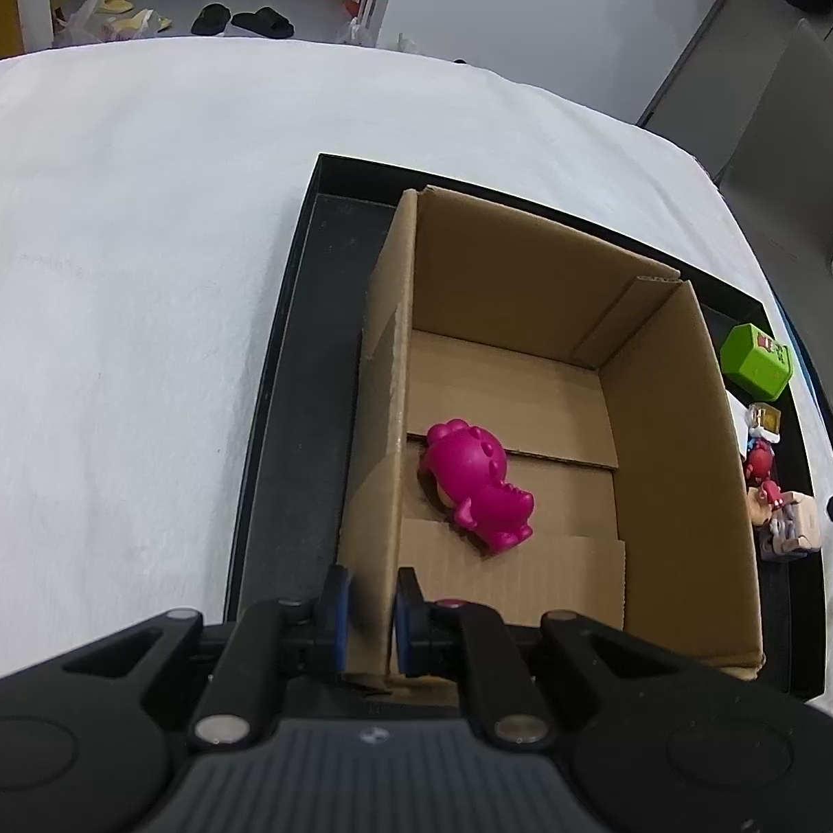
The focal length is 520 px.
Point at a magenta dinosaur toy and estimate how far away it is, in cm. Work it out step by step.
Location: (468, 463)
Edges: (438, 424), (517, 543)
Size in pixels = √((517 − 438)² + (543 − 424)²) = 143 px
Real size ≈ 6.0 cm
Depth = focal length × real size / size in pixels = 520 × 6.0 / 143 = 21.8 cm
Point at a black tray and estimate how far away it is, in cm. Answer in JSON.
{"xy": [300, 441], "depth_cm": 23.9}
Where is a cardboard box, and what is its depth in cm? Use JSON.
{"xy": [506, 321], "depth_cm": 24.9}
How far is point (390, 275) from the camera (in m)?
0.19
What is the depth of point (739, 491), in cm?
15.9
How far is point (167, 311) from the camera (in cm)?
25.4
